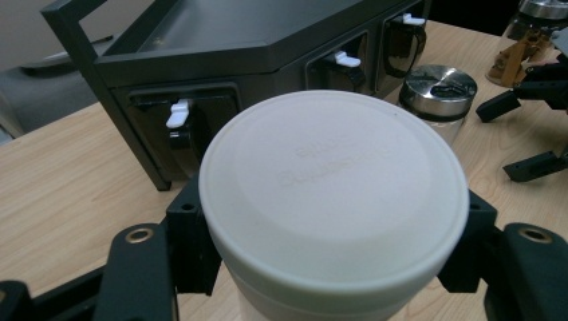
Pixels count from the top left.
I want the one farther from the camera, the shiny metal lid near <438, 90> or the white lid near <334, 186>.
the shiny metal lid
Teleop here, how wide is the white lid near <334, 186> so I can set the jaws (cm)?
around 6.2 centimeters
